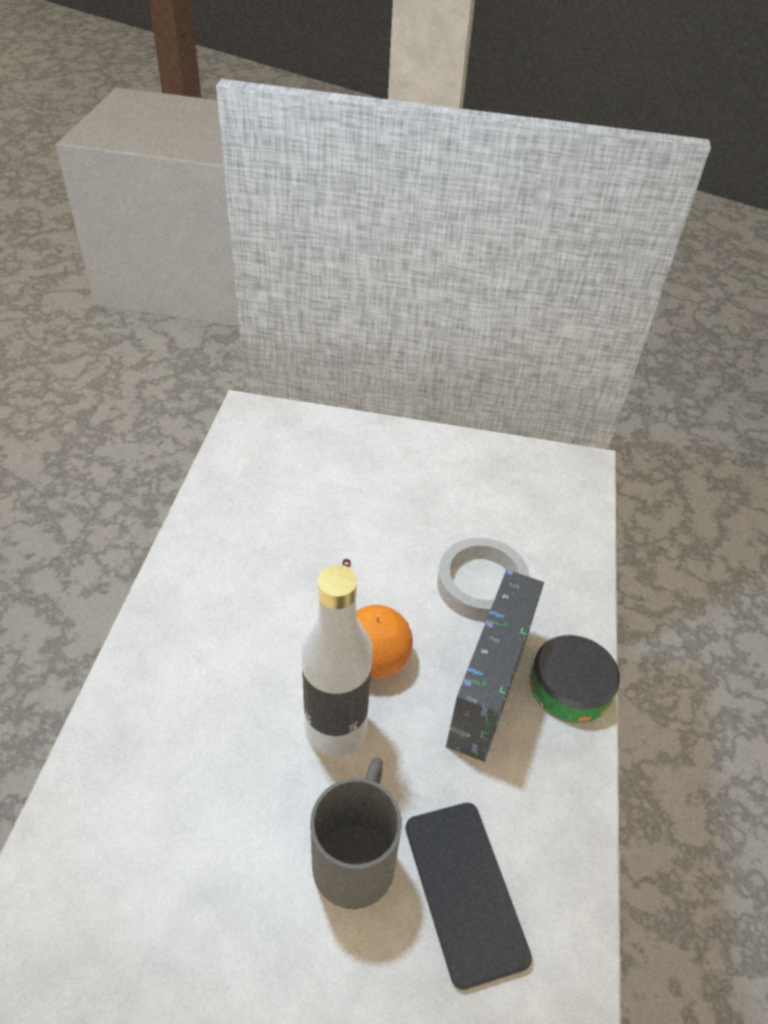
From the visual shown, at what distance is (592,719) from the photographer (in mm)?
814

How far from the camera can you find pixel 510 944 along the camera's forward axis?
671mm

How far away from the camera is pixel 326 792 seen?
2.169 ft

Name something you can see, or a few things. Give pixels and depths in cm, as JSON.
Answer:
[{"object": "can", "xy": [574, 678], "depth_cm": 81.2}, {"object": "box", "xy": [493, 665], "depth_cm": 74.7}]

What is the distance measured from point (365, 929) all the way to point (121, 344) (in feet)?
7.14

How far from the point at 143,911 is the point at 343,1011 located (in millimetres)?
181

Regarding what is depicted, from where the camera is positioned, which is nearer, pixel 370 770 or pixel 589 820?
pixel 370 770

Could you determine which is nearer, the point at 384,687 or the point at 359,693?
the point at 359,693

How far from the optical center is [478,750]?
774 millimetres

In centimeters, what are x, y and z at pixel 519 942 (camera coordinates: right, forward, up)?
(11.0, 67.2, -34.8)

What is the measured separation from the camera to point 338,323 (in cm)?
113.5

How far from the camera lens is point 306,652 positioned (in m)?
0.69

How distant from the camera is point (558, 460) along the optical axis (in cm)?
107.2

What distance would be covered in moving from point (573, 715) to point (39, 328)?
2281 mm

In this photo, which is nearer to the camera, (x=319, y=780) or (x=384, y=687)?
(x=319, y=780)

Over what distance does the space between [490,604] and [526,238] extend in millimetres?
445

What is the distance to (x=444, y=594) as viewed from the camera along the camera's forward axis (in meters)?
0.90

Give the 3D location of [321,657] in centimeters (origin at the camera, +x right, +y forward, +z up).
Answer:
(-5.1, 67.4, -11.8)
